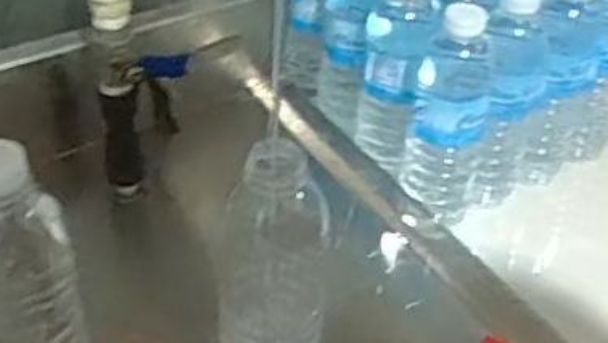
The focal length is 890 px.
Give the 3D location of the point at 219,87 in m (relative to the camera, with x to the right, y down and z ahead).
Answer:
(-0.076, -0.076, 0.816)

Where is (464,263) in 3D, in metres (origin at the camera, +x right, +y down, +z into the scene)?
(0.123, 0.070, 0.683)

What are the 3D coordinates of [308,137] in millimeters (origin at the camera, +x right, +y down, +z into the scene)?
(4, -30, 786)

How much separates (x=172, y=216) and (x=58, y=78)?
0.481ft

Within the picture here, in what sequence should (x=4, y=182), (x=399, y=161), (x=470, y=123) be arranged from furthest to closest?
(x=399, y=161)
(x=470, y=123)
(x=4, y=182)

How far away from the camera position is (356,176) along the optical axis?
75.9 centimetres

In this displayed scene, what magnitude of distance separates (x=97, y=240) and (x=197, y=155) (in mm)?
128

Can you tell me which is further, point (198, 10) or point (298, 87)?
point (298, 87)

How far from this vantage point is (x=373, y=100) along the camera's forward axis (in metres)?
0.737

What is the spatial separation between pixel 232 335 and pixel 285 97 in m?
0.352

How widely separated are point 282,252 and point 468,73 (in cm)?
29.2

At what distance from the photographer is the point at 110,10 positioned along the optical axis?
616mm

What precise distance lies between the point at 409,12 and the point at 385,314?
237 millimetres

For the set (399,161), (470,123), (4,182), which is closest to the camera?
(4,182)

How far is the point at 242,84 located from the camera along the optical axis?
2.705 feet

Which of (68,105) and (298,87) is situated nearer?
(68,105)

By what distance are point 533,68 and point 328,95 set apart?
0.613 ft

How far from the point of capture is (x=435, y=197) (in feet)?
2.410

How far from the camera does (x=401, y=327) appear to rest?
0.648 meters

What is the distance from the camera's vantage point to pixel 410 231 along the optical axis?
2.352 ft

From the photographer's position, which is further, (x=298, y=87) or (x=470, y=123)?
(x=298, y=87)

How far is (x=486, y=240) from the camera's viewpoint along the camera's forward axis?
109.1 centimetres

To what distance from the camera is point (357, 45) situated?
2.486 feet
